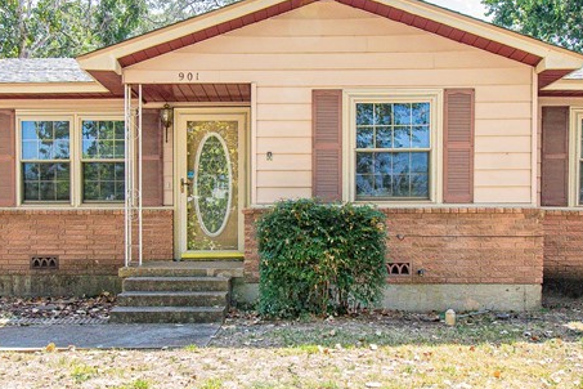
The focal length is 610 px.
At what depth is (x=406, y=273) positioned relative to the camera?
8.31 m

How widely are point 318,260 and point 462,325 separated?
1.89 meters

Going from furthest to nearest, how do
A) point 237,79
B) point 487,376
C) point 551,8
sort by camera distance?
point 551,8 > point 237,79 > point 487,376

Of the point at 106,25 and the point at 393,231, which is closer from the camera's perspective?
the point at 393,231

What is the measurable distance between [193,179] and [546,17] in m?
19.5

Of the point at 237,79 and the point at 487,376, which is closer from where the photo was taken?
the point at 487,376

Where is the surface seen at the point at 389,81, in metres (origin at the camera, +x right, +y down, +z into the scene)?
(1.31, -1.52, 8.23)

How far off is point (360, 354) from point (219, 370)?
1409mm

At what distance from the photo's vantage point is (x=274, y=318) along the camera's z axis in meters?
7.63

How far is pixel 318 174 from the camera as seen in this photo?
27.1 ft

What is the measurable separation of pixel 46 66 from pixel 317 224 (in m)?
6.36

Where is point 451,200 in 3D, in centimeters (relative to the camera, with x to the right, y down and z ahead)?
(214, 8, 830)

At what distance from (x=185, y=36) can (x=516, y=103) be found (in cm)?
451

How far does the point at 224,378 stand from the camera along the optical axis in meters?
5.11

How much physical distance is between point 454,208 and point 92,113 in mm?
5666

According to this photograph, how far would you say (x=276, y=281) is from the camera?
25.2 feet

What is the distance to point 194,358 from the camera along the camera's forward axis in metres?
5.77

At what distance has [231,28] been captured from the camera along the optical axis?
26.8 ft

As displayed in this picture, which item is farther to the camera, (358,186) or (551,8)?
(551,8)

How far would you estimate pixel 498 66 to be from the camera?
26.9 ft

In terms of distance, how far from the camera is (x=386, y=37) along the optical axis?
26.9 feet

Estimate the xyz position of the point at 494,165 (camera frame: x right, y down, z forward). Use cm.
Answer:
(272, -39, 828)

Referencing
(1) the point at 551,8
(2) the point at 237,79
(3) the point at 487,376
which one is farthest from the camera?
(1) the point at 551,8
